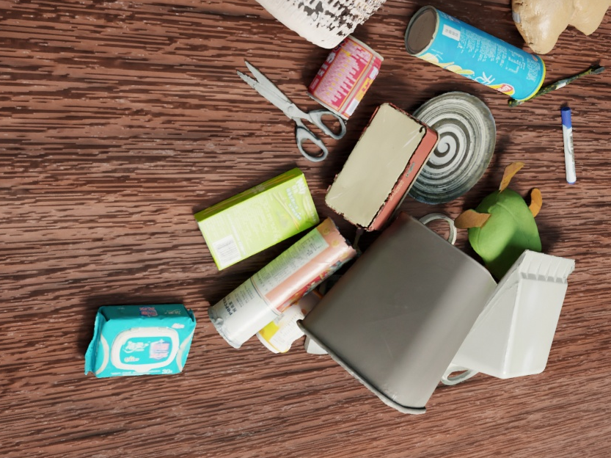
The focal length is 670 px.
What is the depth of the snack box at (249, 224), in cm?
92.4
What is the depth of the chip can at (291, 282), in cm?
94.7
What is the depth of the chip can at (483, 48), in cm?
95.4
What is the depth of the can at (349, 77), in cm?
87.5
